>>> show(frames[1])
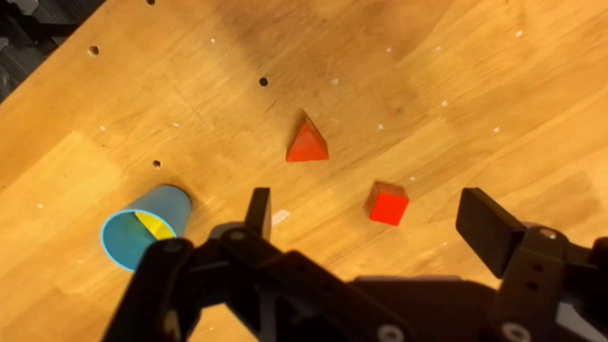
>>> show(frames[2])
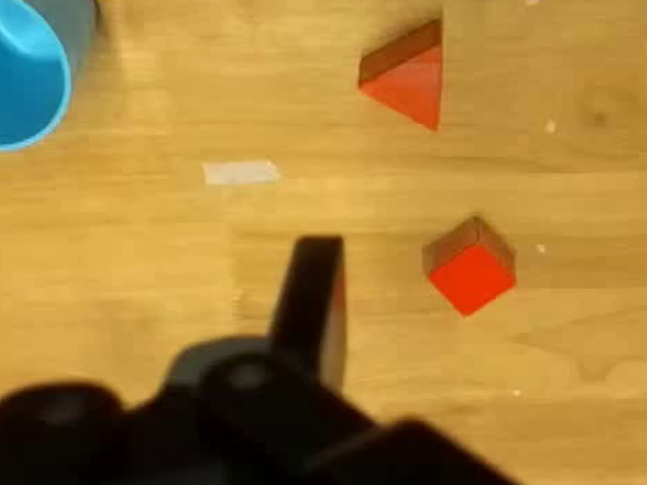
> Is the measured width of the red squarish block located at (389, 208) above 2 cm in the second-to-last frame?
Yes.
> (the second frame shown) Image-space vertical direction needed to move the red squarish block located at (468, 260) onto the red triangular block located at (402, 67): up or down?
up
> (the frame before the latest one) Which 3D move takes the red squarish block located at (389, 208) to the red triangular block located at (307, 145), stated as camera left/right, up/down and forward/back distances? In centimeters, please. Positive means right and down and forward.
(-10.0, -7.4, -4.2)
